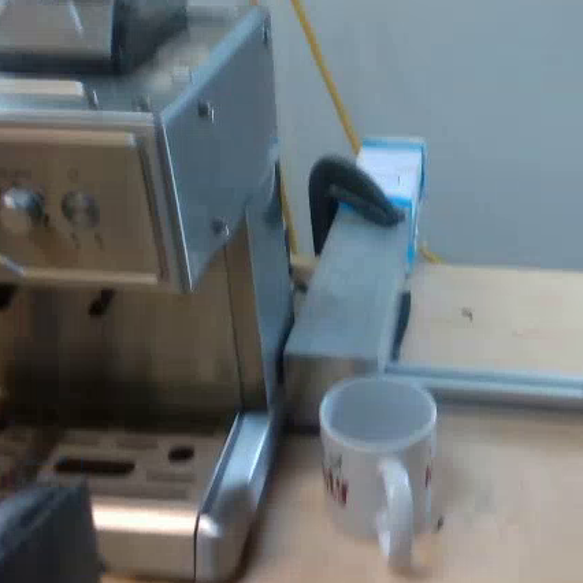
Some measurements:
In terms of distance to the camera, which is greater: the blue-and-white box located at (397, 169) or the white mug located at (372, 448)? The blue-and-white box is farther.
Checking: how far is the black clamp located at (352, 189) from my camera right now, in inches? It's 34.4 in away.
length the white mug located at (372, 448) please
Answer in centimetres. Probably 12.9 cm.
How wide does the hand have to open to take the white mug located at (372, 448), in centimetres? The white mug located at (372, 448): about 7.9 cm.
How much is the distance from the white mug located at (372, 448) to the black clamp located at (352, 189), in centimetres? ~39.9 cm
